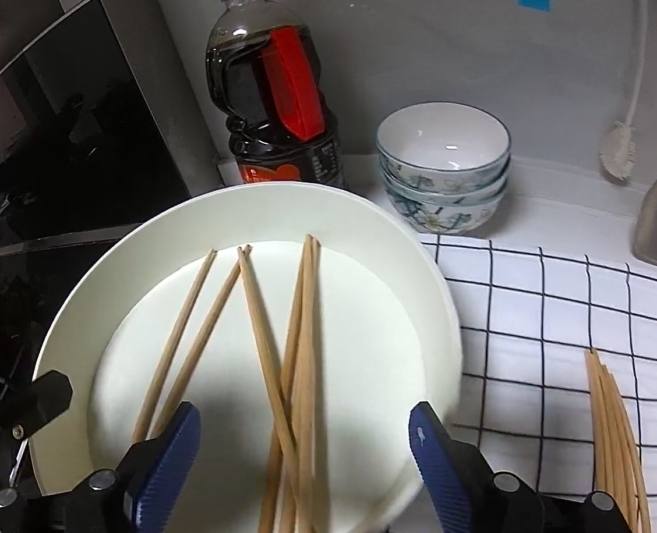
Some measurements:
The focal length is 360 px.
> How far does pixel column 465, row 313 sit from pixel column 236, row 106?
[a] 19.4 inches
[b] 9.5 inches
[b] 9.5 inches
> What's the straight distance from pixel column 332, row 488 over to pixel column 239, row 285?
[a] 22.5 inches
[b] 12.4 inches
[c] 6.8 inches
[c] 6.8 inches
> Say the depth of pixel column 96, row 522.
[a] 0.9 inches
[b] 1.9 inches
[b] 1.9 inches
> Hey, which is nearer the camera, pixel column 239, row 285 or pixel column 332, row 488?
[a] pixel column 239, row 285
[b] pixel column 332, row 488
[b] pixel column 332, row 488
> At what distance from the camera does pixel column 236, row 106 appear?
[a] 15.5 inches
[b] 10.3 inches
[b] 10.3 inches
> Need depth of pixel column 155, row 71 from the camera.
[a] 6.0 inches
[b] 3.2 inches
[c] 11.4 inches
[d] 21.6 inches
[c] 11.4 inches
